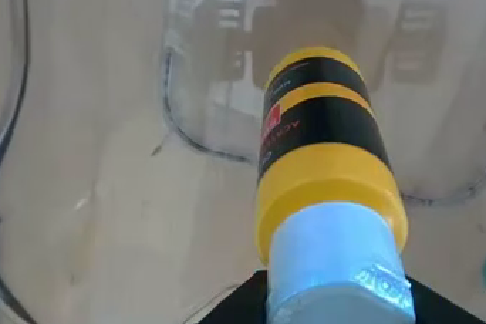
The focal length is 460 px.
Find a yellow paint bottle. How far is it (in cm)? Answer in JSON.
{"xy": [331, 226], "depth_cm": 8.4}
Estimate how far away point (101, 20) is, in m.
0.17
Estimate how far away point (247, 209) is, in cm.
21.2
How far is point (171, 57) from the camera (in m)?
0.18
